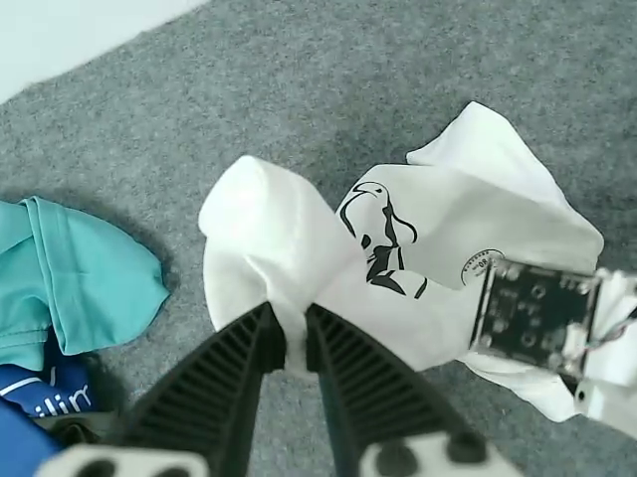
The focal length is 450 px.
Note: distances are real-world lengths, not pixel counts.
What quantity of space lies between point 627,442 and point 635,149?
0.650ft

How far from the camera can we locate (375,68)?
35.9 centimetres

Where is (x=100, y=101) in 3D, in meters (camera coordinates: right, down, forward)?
(-0.186, -0.118, 0.385)

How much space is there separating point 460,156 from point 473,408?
0.167 m

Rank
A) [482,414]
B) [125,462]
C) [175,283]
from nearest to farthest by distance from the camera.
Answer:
[125,462] → [482,414] → [175,283]

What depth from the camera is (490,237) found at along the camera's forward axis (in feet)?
0.983

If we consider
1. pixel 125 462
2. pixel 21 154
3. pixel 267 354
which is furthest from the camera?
pixel 21 154

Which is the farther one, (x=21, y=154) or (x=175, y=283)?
(x=21, y=154)

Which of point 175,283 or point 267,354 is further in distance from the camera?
point 175,283

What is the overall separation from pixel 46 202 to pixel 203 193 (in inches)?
4.37

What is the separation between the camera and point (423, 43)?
35.9 centimetres

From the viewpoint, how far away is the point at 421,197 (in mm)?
296

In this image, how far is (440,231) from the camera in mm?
298

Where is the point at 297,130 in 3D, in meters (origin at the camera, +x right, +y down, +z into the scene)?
(-0.017, -0.087, 0.355)

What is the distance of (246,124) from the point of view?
362 mm

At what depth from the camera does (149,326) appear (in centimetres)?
33.2

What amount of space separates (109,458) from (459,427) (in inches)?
2.34

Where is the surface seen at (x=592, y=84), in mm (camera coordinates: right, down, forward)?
(203, -115, 334)

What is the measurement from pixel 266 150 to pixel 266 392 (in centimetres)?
18.1

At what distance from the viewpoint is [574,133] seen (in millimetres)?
327

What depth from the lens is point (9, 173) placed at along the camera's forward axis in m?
0.379

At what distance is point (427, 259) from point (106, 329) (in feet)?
0.734

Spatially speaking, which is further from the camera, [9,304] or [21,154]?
[21,154]
